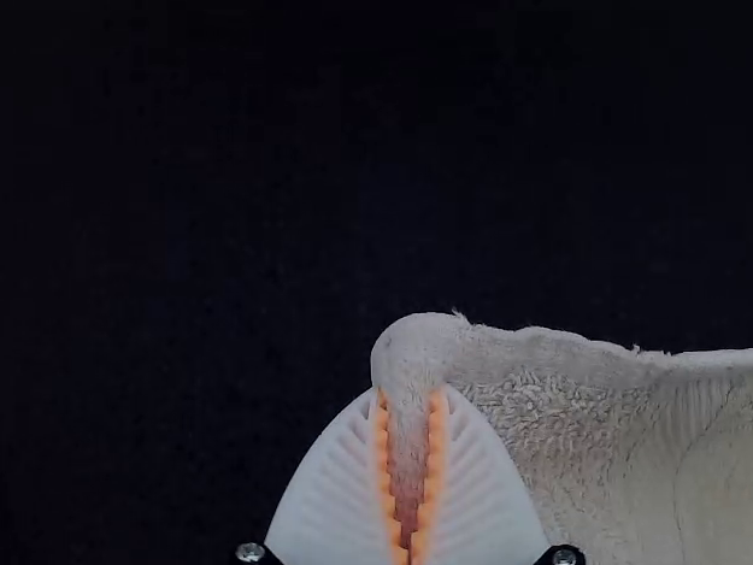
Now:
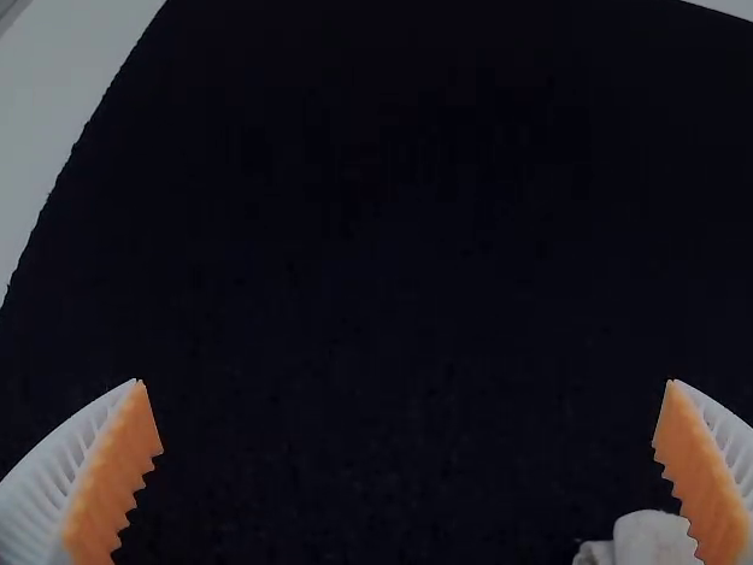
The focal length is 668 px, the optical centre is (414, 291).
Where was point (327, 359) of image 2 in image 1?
[27, 385]
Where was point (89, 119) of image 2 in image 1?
out of view
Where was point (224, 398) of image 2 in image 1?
out of view
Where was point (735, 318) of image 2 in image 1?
[602, 258]
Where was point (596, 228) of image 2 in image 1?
[383, 141]
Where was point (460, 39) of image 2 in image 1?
out of view
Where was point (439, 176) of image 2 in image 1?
[169, 102]
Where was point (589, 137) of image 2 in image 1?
[387, 13]
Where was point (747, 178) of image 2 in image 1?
[625, 47]
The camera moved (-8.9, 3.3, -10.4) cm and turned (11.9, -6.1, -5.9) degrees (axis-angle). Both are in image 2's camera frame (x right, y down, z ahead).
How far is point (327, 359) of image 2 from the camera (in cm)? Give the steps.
Same point in image 1: (27, 385)
Lens distortion: too large to triangulate
Depth by eye: about 31.9 cm
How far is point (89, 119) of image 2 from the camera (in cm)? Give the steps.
Same point in image 1: out of view, so can't triangulate
Depth by eye: about 41.4 cm
